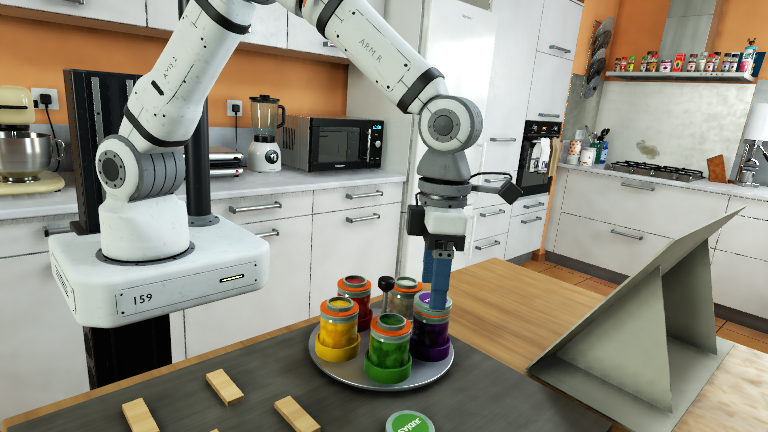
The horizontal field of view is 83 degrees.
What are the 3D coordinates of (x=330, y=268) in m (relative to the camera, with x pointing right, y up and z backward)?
(-0.276, -0.271, -2.233)

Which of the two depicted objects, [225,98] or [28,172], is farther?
[225,98]

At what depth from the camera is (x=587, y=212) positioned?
3.569 metres

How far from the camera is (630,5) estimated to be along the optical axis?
371.2 centimetres

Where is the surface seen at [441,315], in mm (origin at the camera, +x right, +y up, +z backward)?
(84, -146, -634)

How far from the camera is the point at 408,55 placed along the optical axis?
0.531 meters

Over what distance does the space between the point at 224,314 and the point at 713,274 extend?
317.6 cm

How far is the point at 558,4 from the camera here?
310.8 cm

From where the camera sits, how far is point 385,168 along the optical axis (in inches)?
101.10

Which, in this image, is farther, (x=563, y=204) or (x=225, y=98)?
(x=563, y=204)

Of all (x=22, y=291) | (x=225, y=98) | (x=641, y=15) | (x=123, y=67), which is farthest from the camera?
(x=641, y=15)

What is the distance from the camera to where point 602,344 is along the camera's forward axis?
668 mm

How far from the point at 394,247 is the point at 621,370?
190.5 cm

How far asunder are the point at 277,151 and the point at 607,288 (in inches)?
108.77

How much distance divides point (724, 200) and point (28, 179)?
3.777 metres

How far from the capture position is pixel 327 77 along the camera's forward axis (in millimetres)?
2645

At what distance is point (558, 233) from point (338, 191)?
2.404 metres

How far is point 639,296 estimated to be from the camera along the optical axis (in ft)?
2.034

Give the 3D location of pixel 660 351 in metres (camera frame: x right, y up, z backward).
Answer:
(0.389, -0.191, -0.608)

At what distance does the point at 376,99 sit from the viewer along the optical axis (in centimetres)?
255.3

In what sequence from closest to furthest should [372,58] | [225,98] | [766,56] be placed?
[372,58] < [225,98] < [766,56]

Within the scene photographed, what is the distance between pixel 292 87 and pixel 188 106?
75.12 inches

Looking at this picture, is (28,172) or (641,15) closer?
(28,172)
